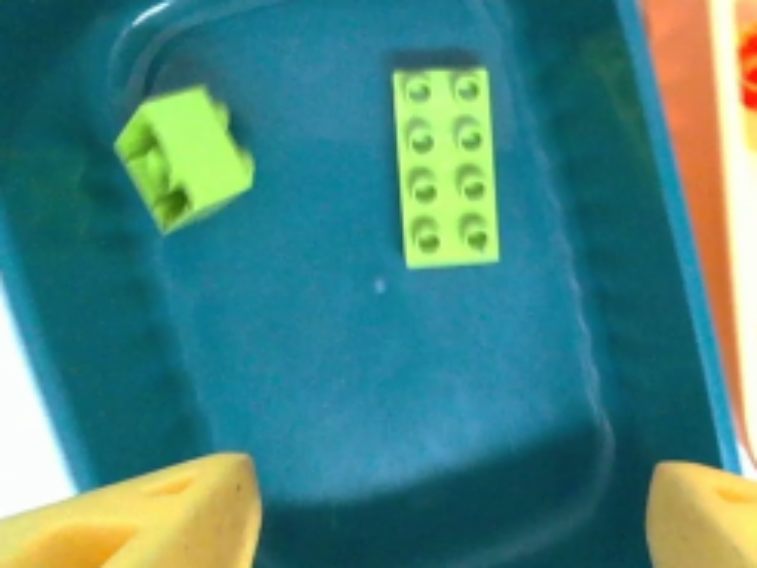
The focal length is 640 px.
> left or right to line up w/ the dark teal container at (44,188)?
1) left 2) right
1) left
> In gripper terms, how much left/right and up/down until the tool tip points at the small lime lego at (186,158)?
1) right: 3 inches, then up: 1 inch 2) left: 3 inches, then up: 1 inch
2) left: 3 inches, then up: 1 inch
